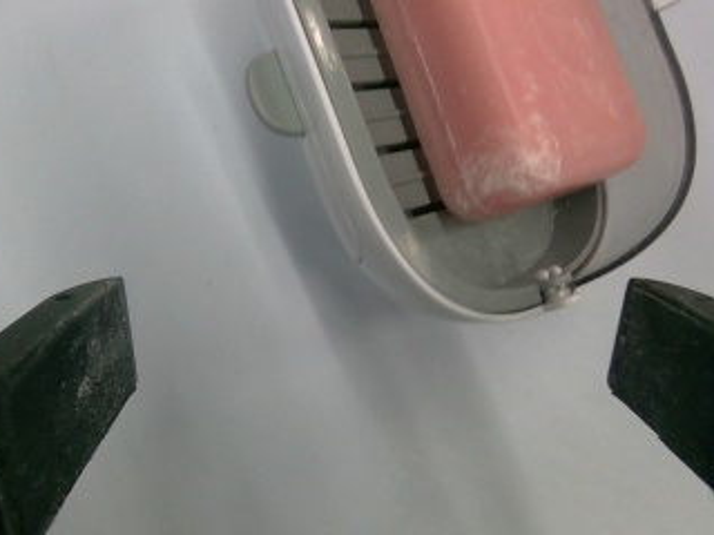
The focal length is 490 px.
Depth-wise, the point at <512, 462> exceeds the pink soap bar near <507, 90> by 58 millimeters.
